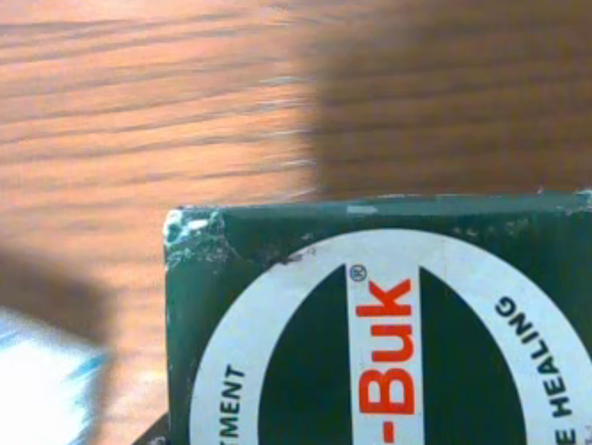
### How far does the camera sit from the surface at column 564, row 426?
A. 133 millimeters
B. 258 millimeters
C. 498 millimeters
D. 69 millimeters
D

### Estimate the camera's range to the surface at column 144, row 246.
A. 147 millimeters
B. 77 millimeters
A

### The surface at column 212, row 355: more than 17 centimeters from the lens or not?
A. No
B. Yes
A

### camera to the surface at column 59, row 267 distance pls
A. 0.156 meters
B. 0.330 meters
A

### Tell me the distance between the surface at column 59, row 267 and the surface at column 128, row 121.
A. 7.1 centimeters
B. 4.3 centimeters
B

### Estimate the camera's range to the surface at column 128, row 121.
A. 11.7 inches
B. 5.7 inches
B

